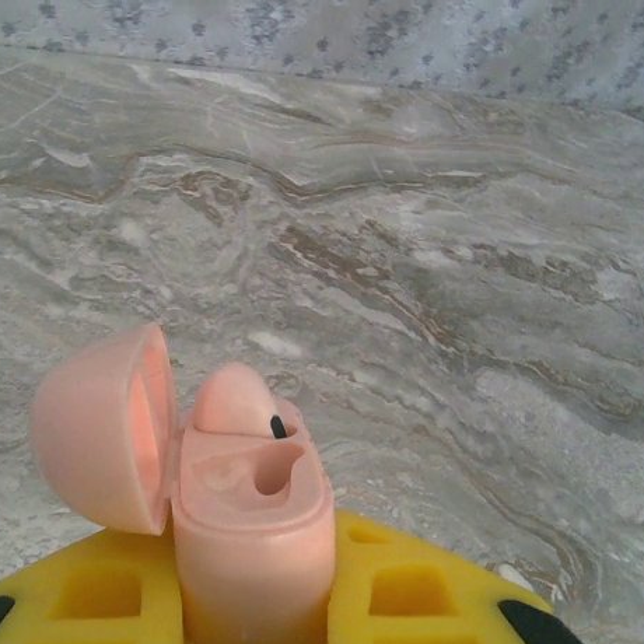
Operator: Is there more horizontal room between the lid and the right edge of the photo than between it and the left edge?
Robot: yes
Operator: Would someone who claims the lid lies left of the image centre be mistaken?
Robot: no
